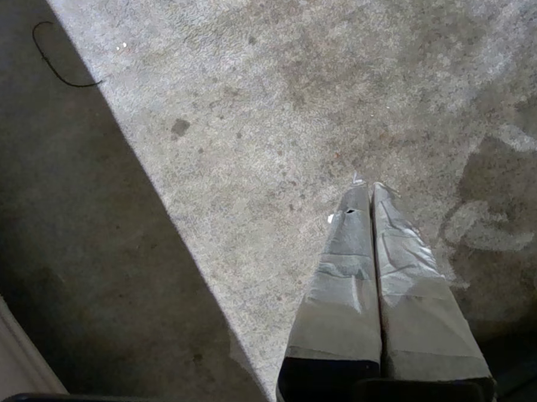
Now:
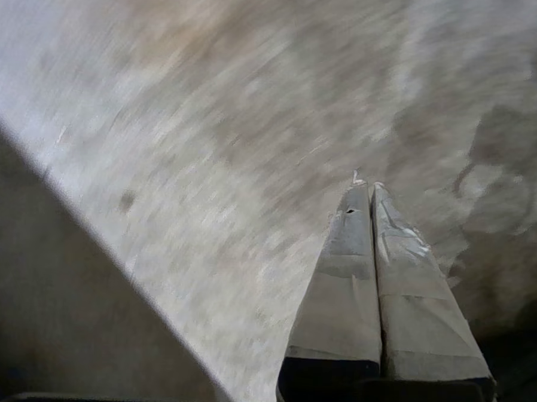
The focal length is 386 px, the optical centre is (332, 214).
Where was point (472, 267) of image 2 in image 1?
[518, 256]
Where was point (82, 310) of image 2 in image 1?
[108, 238]
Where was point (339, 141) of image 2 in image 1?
[414, 104]
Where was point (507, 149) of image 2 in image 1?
out of view
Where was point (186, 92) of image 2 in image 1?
[266, 25]
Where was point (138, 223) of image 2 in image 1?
[186, 154]
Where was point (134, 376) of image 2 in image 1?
[148, 316]
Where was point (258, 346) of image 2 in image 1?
[286, 304]
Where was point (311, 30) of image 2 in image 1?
out of view
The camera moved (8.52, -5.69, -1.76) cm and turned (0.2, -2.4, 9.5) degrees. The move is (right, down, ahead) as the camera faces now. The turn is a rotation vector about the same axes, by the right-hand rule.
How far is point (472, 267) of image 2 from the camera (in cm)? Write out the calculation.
Same point in image 1: (518, 256)
Lens distortion: small
Without the rotation = (518, 256) rotated by (-0.2, 2.4, -9.5) degrees = (543, 225)
Parallax in x = 543 - 472 = 71 px
Pixels from centre = 543 - 332 = 211 px
Depth = (focal length × move right - pixels from centre × move ahead) / parallax = (386 × 8.52 - 211 × (-1.76)) / 71 = (3288.72 - (-371.36)) / 71 = 3660.08 / 71 = 51.6 cm
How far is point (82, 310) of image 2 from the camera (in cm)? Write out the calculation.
Same point in image 1: (108, 238)
Lens distortion: small
Without the rotation = (108, 238) rotated by (-0.2, 2.4, -9.5) degrees = (136, 273)
Parallax in x = 136 - 82 = 54 px
Pixels from centre = 136 - 332 = -196 px
Depth = (focal length × move right - pixels from centre × move ahead) / parallax = (386 × 8.52 - (-196) × (-1.76)) / 54 = (3288.72 - 344.96) / 54 = 2943.76 / 54 = 54.5 cm
